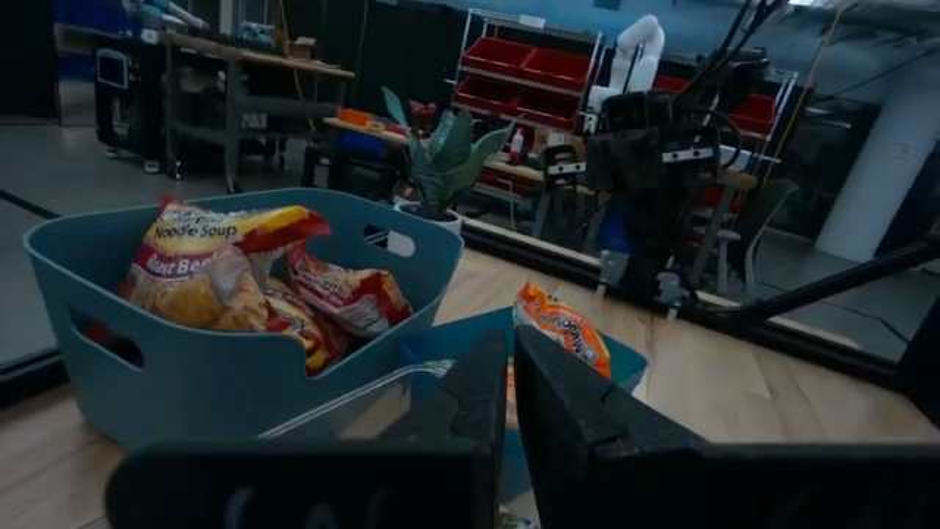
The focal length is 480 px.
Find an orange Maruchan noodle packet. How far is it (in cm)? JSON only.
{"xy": [539, 310], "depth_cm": 39.6}
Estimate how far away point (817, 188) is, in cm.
403.8
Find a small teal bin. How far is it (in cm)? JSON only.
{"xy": [221, 384], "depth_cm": 23.5}
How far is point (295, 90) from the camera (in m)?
3.442
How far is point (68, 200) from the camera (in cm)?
246.6
